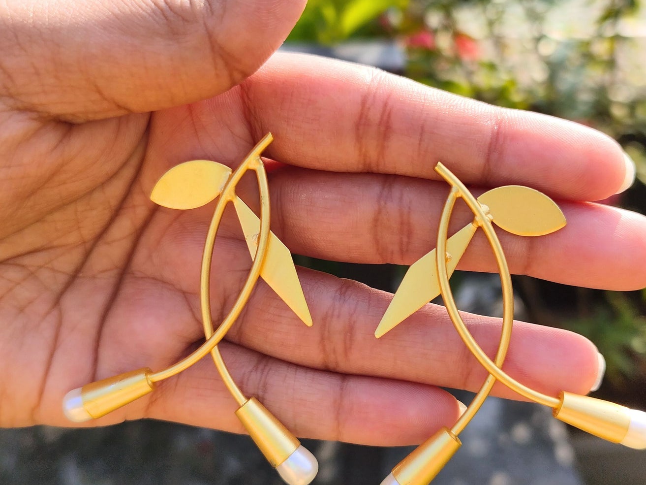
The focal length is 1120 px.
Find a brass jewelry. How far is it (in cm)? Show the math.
Pixel: (264, 265)
Endpoints: (264, 137), (271, 464)
Size in pixels = √((271 - 264)² + (464 - 137)²) = 327 px
Actual size ≈ 5.9 cm
Depth = focal length × actual size / size in pixels = 1120 × 5.9 / 327 = 20.2 cm
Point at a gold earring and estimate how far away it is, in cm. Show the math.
Pixel: (436, 282)
Endpoints: (439, 471), (481, 196)
Size in pixels = √((481 - 439)² + (471 - 196)²) = 278 px
Actual size ≈ 4.8 cm
Depth = focal length × actual size / size in pixels = 1120 × 4.8 / 278 = 19.3 cm
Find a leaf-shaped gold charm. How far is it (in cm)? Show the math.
Pixel: (275, 263)
Endpoints: (235, 197), (311, 326)
Size in pixels = √((311 - 235)² + (326 - 197)²) = 150 px
Actual size ≈ 2.7 cm
Depth = focal length × actual size / size in pixels = 1120 × 2.7 / 150 = 20.2 cm
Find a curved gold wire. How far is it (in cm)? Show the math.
Pixel: (505, 297)
Endpoints: (456, 188), (476, 414)
Size in pixels = √((476 - 456)² + (414 - 188)²) = 227 px
Actual size ≈ 4.0 cm
Depth = focal length × actual size / size in pixels = 1120 × 4.0 / 227 = 19.7 cm
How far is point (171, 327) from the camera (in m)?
0.218
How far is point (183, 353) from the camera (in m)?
0.220
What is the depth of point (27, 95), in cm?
19.5
